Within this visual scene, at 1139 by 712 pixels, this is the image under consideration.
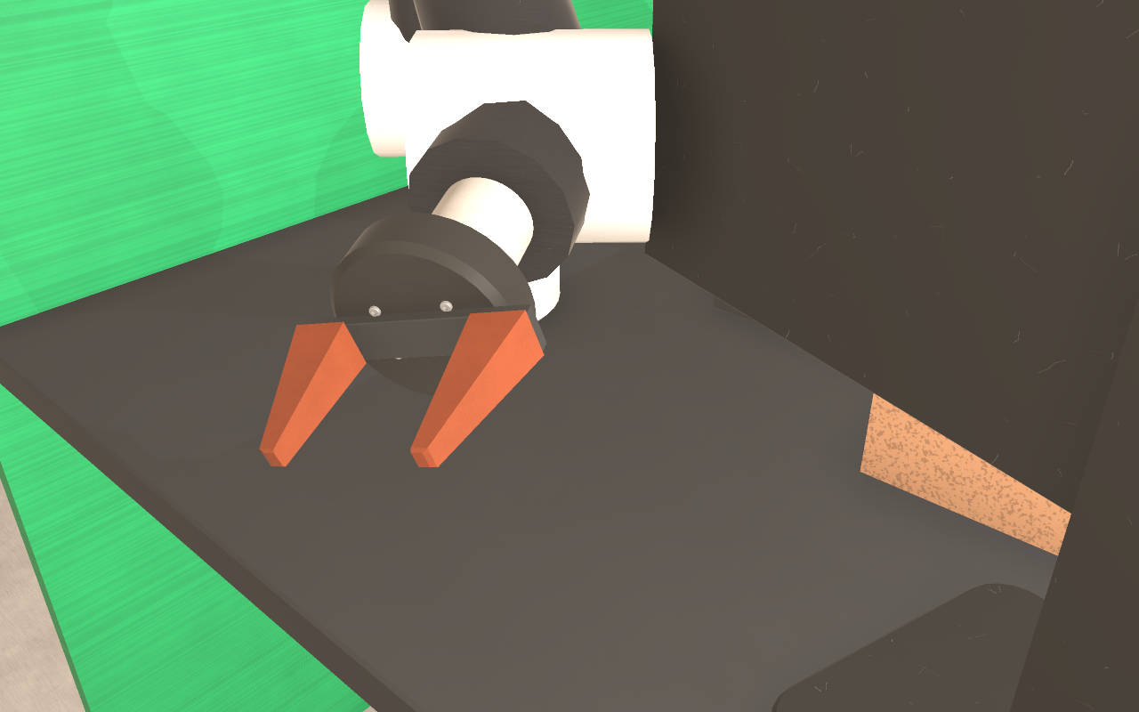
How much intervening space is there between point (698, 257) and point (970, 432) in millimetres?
174

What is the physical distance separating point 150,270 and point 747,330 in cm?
49.9

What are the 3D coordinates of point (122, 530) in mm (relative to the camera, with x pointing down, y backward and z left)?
(159, -914, 407)

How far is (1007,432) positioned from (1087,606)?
7.0 centimetres

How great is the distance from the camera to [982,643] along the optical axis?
1.551 feet

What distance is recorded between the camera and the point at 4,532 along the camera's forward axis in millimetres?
1567

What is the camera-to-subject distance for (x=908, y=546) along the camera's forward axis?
0.55m

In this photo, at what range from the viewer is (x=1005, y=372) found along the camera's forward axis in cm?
37.3

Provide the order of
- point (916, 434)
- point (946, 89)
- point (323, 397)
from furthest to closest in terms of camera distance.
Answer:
1. point (916, 434)
2. point (323, 397)
3. point (946, 89)

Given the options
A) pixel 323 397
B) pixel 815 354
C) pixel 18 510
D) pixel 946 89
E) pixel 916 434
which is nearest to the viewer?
pixel 946 89

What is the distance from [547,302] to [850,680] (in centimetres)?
39.4

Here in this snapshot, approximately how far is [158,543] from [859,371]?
74.3 cm

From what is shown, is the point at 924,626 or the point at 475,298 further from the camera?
the point at 924,626

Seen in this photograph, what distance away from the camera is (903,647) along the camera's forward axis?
0.47 meters

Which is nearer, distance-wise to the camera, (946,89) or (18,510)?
(946,89)

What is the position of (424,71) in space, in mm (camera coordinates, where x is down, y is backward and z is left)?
(-134, -473, 68)

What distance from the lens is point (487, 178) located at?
0.46 m

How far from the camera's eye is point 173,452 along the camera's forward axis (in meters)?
0.63

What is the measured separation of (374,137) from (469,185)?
0.27 meters

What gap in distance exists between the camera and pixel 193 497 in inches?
23.13

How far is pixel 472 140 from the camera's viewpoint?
0.45 m

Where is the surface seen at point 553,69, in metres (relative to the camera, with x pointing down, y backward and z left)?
(-0.135, -0.473, 0.008)

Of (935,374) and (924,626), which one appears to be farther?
(924,626)
